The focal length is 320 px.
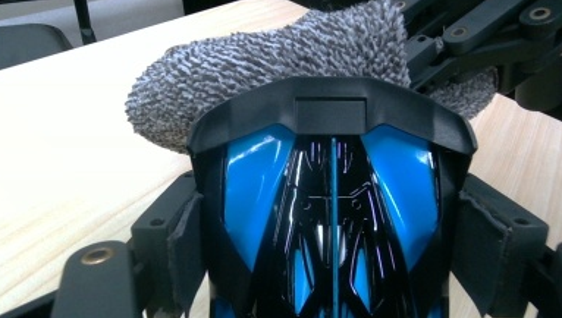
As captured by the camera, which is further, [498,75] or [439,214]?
[498,75]

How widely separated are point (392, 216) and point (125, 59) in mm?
382

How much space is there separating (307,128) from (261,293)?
0.039m

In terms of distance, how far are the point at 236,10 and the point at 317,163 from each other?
48.8 centimetres

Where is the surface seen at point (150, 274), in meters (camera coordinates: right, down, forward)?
(-0.025, 0.023, 0.062)

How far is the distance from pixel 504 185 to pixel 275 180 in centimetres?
31.8

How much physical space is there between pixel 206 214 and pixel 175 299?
0.063 ft

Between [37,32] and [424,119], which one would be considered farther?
[37,32]

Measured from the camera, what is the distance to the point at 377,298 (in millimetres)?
68

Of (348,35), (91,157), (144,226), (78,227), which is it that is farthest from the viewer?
(91,157)

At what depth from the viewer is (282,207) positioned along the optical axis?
0.071m

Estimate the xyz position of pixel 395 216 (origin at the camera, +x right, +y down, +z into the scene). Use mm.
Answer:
(25, 13, 68)

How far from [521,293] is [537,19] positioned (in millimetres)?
85

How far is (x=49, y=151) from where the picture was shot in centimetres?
26.3

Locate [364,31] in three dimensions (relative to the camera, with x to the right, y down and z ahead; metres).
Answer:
(0.030, -0.045, 0.112)

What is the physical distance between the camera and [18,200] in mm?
230

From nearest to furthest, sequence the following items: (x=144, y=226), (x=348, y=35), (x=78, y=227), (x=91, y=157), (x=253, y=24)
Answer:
(x=144, y=226)
(x=348, y=35)
(x=78, y=227)
(x=91, y=157)
(x=253, y=24)

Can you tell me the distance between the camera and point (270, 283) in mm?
70

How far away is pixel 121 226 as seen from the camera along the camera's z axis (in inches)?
8.85

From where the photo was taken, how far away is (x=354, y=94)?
0.237 feet

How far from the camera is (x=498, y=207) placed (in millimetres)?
63

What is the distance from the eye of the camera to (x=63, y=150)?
10.47 inches

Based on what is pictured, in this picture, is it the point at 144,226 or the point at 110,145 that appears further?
the point at 110,145
